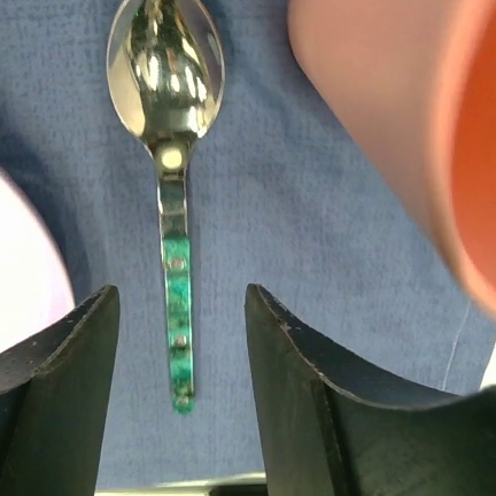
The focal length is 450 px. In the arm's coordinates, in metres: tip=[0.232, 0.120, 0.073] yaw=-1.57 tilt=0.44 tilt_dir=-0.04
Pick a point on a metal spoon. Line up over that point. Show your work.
Metal spoon: pixel (163, 52)
Spot straight below the gripper: (181, 228)
Offset right in the image ≈ -0.006 m
Offset up in the image ≈ 0.073 m
Image right, in the arm's axes = (cos(yaw), sin(yaw)) = (cos(-1.57), sin(-1.57)) = (0.001, -1.000)
Image up, in the arm's axes = (-sin(yaw), cos(yaw)) = (1.000, 0.001)
Move = offset right · image right + offset up · image up = -0.006 · (0.001, -1.000) + 0.073 · (1.000, 0.001) = (0.073, 0.006) m
Target = tip + move = (0.232, 0.120) + (0.073, 0.006) = (0.305, 0.126) m
Length of the move = √(0.073² + 0.006²) = 0.073 m
Lined up before the move (within 0.02 m)? 0.073 ≥ 0.02, so no
